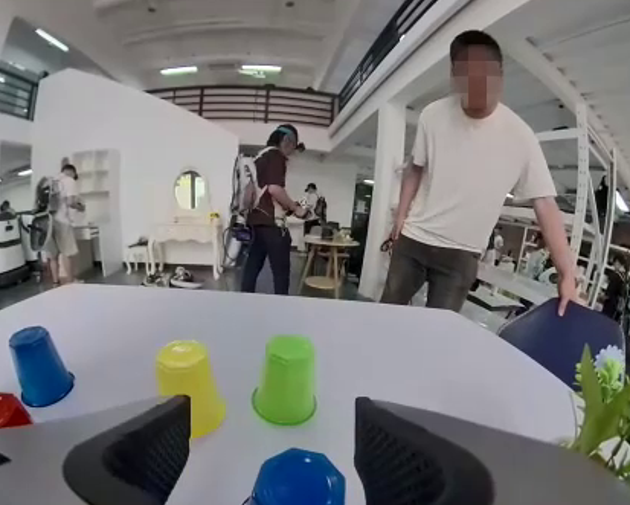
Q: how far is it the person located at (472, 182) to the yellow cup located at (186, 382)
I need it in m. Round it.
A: 1.2
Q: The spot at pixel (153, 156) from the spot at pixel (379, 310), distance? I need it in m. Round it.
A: 3.8
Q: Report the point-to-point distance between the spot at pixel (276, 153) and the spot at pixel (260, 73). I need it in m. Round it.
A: 7.3
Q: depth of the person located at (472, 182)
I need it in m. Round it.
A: 0.9
